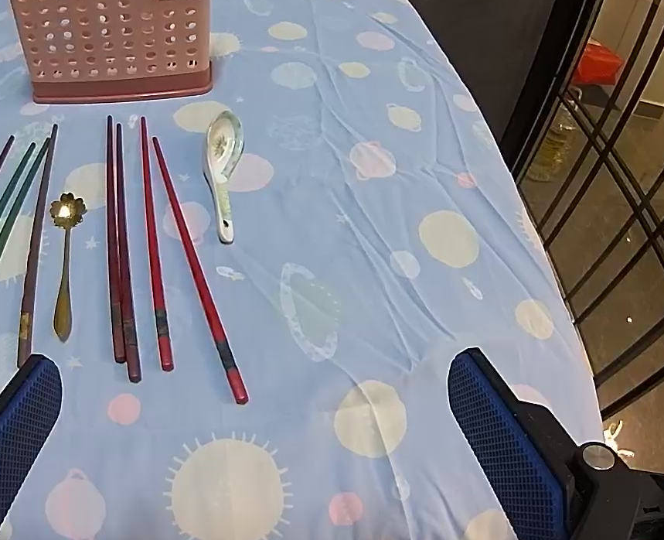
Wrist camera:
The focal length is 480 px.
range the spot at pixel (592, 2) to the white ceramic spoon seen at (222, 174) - 1081 mm.
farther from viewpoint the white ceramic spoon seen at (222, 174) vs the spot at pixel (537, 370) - The white ceramic spoon seen at (222, 174).
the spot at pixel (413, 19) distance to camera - 595 mm.
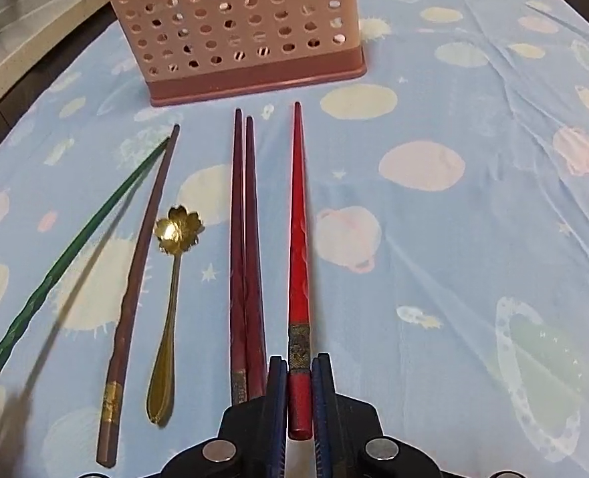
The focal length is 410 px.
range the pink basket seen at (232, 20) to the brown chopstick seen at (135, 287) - 202 mm.
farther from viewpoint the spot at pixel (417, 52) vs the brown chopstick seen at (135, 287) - The spot at pixel (417, 52).
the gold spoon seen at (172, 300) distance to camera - 199 mm.
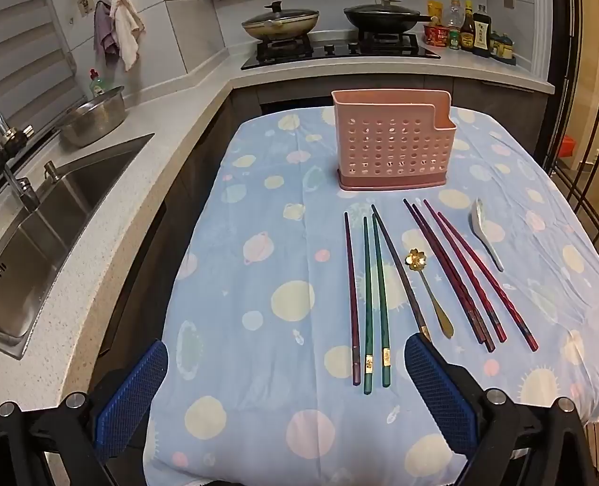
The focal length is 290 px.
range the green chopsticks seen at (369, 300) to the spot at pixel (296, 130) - 434 mm.
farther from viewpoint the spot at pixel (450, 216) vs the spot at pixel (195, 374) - The spot at pixel (450, 216).
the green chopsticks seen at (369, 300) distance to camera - 318 mm.
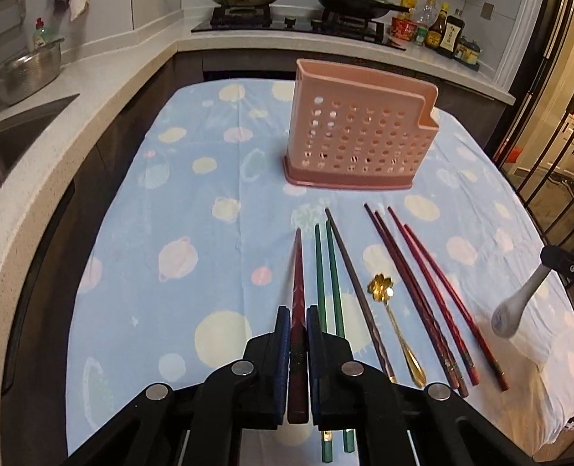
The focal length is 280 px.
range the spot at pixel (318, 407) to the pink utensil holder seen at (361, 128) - 289 mm.
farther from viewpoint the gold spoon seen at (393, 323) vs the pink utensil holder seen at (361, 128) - The pink utensil holder.
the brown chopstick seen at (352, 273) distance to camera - 273 mm.
